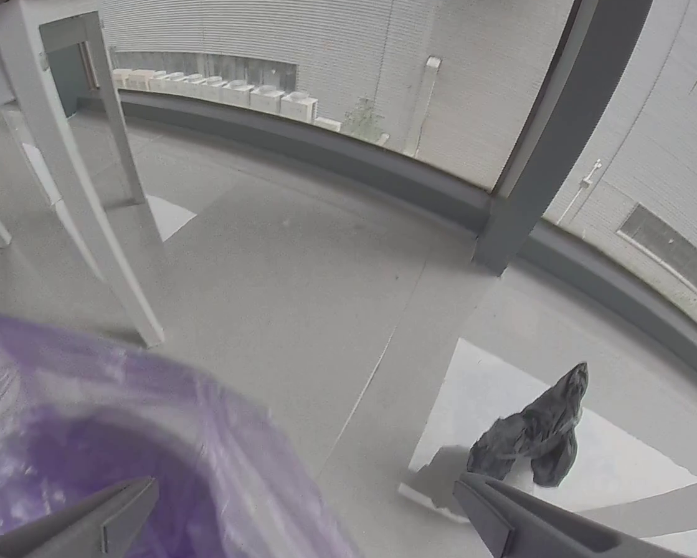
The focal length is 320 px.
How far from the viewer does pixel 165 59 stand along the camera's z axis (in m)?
0.764

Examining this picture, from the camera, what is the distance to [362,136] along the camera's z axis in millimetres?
723

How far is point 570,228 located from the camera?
2.037 feet

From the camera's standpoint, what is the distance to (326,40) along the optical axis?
60.6 cm

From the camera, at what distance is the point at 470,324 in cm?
51.0

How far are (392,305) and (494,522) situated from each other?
0.445m

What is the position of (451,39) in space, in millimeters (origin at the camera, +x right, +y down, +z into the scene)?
(197, -433, 519)

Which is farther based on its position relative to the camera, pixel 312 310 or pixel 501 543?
pixel 312 310

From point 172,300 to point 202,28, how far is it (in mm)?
717

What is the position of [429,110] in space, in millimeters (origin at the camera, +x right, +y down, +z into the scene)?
(168, -340, 625)

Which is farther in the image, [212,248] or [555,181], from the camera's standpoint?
[212,248]

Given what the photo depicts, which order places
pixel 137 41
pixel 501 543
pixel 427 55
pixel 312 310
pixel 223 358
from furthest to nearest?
pixel 137 41, pixel 427 55, pixel 312 310, pixel 223 358, pixel 501 543

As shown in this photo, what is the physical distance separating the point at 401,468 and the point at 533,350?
0.302 meters

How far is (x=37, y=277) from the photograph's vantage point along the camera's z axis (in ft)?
1.417

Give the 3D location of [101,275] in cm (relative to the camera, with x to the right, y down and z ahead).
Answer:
(-42.0, -1.6, 46.0)

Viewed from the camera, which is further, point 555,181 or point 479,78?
point 479,78

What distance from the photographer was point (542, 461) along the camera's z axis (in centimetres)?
26.3

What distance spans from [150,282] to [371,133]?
55.5 cm

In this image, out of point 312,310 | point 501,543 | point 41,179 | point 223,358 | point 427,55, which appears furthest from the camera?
point 41,179

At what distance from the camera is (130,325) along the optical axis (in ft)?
1.347

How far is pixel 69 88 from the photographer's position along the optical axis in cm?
84.4

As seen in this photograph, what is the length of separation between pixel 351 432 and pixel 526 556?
1.129ft

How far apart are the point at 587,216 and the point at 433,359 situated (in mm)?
455
